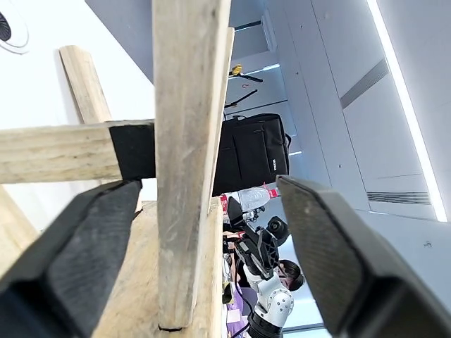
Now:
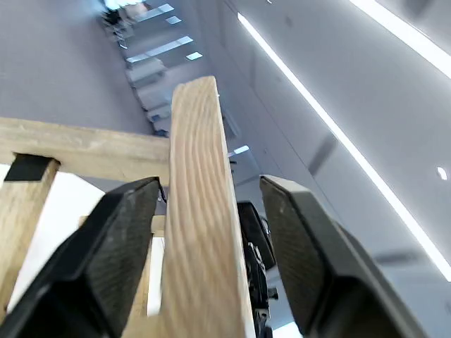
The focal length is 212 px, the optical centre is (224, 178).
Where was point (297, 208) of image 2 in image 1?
on the gripper
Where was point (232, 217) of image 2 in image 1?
moved
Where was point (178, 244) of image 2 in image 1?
moved
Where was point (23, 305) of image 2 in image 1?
on the gripper
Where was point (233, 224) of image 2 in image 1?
moved
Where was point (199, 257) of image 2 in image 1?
moved
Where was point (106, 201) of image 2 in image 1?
on the gripper
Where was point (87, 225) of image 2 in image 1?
on the gripper
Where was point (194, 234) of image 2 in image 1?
moved
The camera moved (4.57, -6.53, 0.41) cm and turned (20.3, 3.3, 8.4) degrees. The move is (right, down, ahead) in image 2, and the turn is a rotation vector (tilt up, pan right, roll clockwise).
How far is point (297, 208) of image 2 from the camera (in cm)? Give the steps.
In image 1: it moves with the camera, so can't triangulate
Depth by eye ≈ 6.7 cm
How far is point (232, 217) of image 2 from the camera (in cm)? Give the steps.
In image 1: it moved, so can't triangulate
Depth by eye ≈ 9.4 cm
